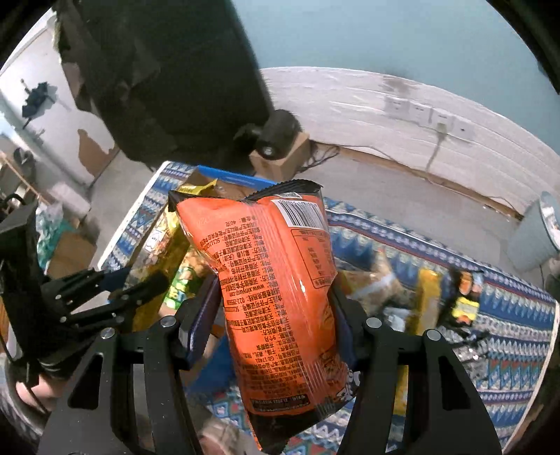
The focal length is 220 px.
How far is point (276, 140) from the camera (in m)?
0.79
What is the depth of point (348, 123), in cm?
75.9
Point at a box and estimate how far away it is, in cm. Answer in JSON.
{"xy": [282, 169], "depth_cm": 85.3}
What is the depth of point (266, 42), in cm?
58.4
